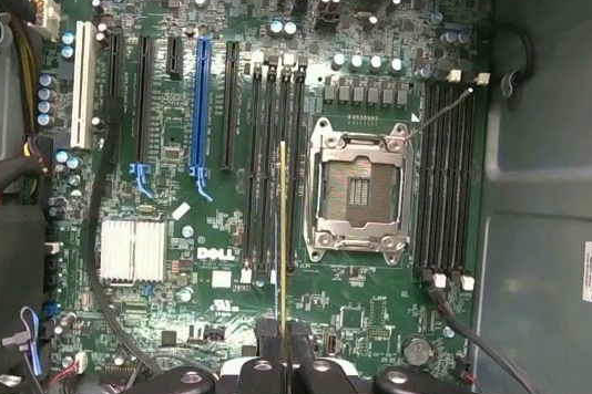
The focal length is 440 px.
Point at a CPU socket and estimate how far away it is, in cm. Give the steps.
Location: (360, 174)
Opposite edges: (354, 250), (361, 134)
Size in the image = sqrt((361 - 354)**2 + (250 - 134)**2) = 116 px
True size ~ 8.3 cm
Depth = focal length * true size / size in the image = 440 * 8.3 / 116 = 31.5 cm
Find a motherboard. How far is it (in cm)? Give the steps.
Location: (224, 74)
Opposite edges: (54, 165), (480, 175)
Size in the image = sqrt((480 - 54)**2 + (175 - 165)**2) = 426 px
True size ~ 30.3 cm
Depth = focal length * true size / size in the image = 440 * 30.3 / 426 = 31.3 cm
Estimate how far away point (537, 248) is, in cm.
26.0
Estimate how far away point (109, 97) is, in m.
0.29
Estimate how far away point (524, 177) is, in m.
0.28
